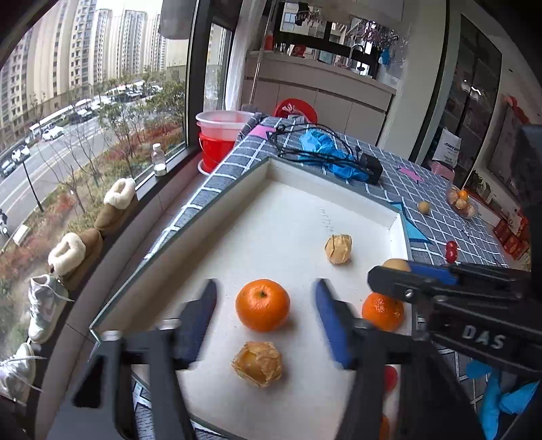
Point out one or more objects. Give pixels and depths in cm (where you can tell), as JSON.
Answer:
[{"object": "orange", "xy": [263, 305], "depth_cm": 12.5}, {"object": "white tray", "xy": [278, 176], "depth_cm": 29.2}, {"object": "fruit bowl", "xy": [462, 201]}, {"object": "husked physalis", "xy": [257, 364], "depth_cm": 10.0}]

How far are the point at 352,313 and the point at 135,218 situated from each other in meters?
0.92

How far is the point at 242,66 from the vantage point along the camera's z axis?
115.9cm

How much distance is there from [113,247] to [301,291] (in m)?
0.80

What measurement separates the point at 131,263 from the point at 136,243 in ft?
0.30

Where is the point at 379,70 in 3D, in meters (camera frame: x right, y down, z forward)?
(1.093, -1.553, 1.327)

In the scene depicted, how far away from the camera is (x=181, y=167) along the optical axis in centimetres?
106.7

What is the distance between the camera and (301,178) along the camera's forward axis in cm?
28.3

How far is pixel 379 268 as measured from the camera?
0.12 m

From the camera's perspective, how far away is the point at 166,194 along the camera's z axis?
984 millimetres

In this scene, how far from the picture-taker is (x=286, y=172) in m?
0.29

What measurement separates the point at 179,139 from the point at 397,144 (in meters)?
1.56

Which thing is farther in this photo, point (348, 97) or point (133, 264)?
point (348, 97)

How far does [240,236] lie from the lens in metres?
0.20

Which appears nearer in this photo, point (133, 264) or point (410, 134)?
point (133, 264)

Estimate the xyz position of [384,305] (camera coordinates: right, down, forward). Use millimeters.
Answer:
(92, 58, 137)

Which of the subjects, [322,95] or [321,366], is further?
[322,95]

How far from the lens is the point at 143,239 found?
2.836 feet
